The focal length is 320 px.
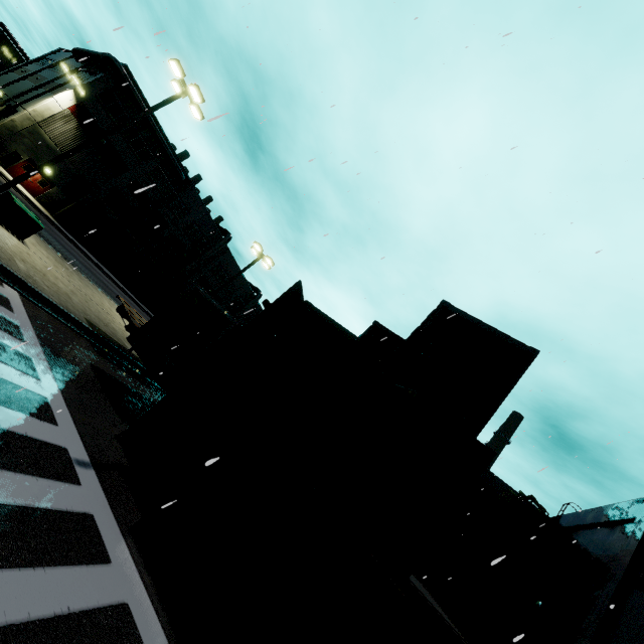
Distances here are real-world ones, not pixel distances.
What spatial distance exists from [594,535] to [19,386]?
21921 mm

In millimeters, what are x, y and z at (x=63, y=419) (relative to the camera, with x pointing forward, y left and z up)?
(6277, 5032, -1893)

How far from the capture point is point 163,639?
13.8ft

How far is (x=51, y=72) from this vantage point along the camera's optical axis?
36875 mm

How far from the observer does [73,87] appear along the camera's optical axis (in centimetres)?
3038

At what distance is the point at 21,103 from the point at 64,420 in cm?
3638

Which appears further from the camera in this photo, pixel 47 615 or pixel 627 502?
pixel 627 502

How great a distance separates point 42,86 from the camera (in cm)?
3384

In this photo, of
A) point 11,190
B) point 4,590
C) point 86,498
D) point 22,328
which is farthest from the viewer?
point 11,190

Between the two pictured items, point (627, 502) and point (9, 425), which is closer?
point (9, 425)

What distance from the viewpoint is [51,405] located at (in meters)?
6.30

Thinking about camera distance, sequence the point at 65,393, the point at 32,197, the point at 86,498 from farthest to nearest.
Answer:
the point at 32,197, the point at 65,393, the point at 86,498

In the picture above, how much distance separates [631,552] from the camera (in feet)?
37.0

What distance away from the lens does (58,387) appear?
707cm

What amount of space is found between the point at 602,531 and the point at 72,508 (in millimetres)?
20029

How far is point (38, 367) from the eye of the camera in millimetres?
7012

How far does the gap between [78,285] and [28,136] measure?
81.0 feet

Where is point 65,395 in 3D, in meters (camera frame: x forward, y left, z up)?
(7.10, 5.64, -1.63)

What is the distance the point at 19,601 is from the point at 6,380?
4029 millimetres

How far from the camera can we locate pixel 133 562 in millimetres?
4828

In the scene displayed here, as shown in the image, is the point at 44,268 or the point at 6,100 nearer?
the point at 44,268

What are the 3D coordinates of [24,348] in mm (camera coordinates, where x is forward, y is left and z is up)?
(7148, 6601, -592)

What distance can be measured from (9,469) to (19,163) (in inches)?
1544
